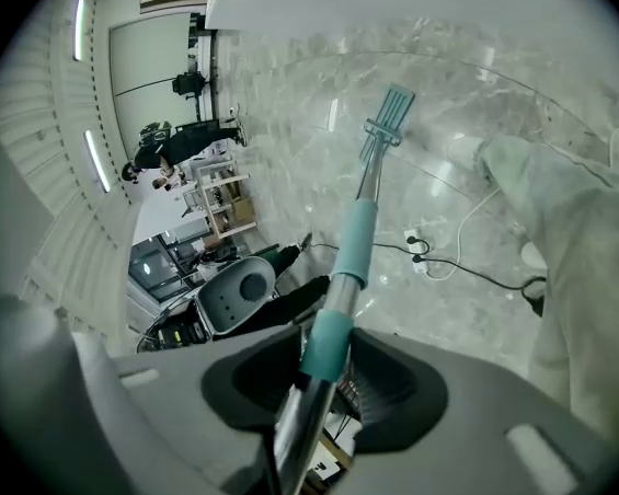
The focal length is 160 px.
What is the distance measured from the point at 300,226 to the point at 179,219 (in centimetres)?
476.8

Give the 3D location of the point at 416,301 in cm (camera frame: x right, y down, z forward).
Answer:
(53.1, 27.5, 70.5)

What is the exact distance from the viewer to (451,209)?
0.443 m

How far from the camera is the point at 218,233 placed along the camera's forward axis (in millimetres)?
2612

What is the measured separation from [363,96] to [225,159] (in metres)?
3.618

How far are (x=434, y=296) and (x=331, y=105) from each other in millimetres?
1051

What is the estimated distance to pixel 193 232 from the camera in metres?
5.398

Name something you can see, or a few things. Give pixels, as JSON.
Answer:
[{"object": "handle", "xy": [341, 274]}]

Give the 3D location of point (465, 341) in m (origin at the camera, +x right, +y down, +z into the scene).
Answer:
(0.709, 0.443, 0.514)

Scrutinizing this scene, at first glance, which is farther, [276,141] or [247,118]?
[247,118]

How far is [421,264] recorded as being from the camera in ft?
1.921

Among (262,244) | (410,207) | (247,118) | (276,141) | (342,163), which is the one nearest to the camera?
(410,207)

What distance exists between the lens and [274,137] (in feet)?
4.176

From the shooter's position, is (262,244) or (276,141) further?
(262,244)

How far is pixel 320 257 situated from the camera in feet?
4.565

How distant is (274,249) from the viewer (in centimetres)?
228.7

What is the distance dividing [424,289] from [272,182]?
1623 mm

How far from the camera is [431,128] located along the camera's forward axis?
390mm
